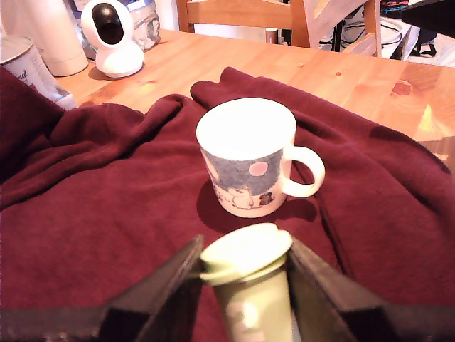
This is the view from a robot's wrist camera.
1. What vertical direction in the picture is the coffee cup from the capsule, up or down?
up
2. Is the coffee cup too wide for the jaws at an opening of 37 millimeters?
yes
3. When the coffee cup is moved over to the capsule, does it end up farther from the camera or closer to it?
closer
